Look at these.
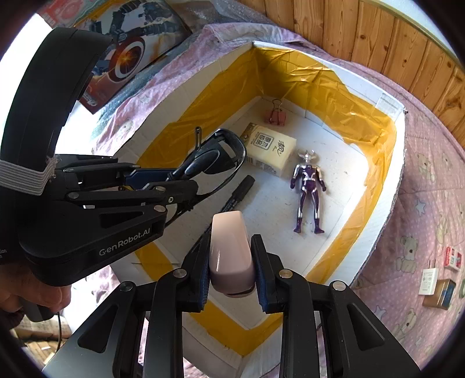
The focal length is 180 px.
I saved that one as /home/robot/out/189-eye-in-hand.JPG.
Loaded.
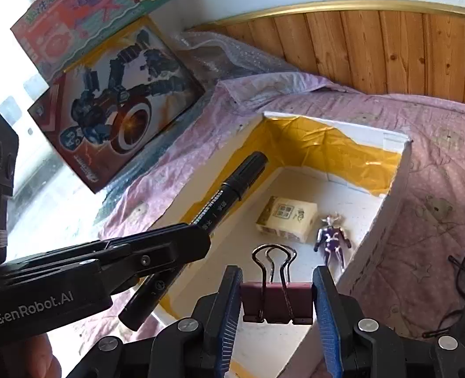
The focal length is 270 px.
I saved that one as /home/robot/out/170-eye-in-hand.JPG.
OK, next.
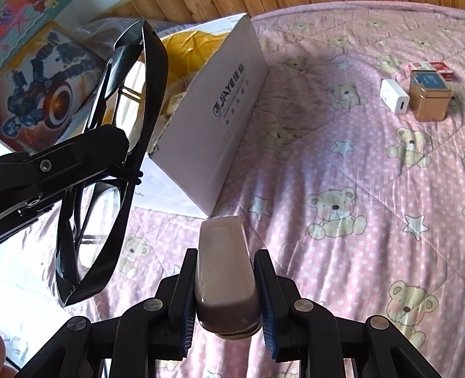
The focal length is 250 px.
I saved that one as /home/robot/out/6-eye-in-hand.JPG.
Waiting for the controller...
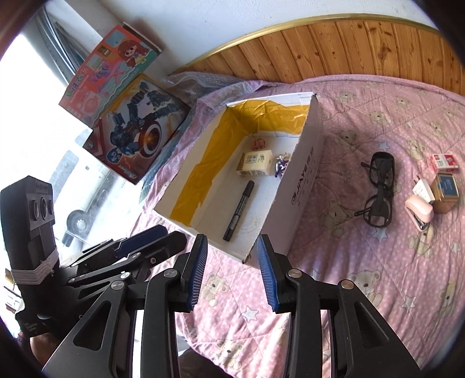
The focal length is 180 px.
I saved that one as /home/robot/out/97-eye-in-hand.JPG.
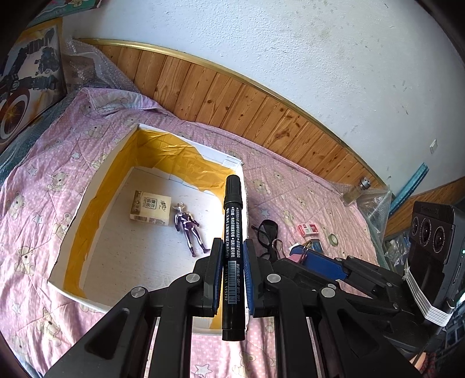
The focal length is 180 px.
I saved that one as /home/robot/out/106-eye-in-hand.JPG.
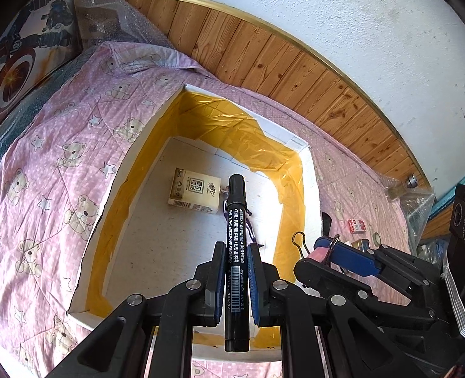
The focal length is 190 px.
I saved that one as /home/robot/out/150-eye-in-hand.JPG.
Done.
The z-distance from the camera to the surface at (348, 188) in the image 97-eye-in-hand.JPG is 10.4 in.
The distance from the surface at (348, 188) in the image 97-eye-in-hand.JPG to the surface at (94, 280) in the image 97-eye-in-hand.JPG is 14.0 in.
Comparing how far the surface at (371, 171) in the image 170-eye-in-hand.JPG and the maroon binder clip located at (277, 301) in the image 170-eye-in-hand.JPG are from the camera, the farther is the surface at (371, 171) in the image 170-eye-in-hand.JPG.
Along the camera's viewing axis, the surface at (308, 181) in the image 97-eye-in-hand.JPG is 10.7 in out.
